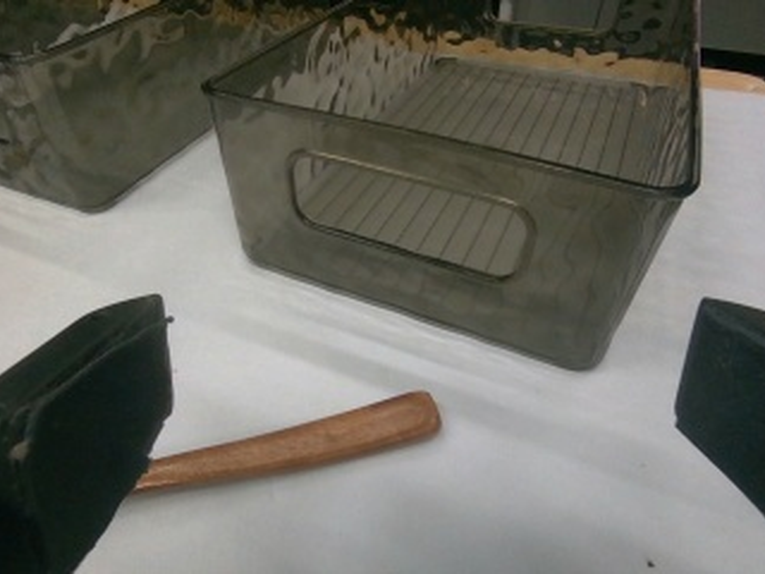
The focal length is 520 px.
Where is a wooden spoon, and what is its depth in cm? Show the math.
Location: (319, 436)
Edge pixels: (281, 430), (292, 470)
Apparent size = sqrt((292 - 281)^2 + (470 - 430)^2) = 41 px
True size: about 1.2 cm
Distance = focal length * true size / apparent size = 520 * 1.2 / 41 = 15.2 cm
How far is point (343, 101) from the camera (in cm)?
27.1
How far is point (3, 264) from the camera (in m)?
0.231
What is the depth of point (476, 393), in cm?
17.7
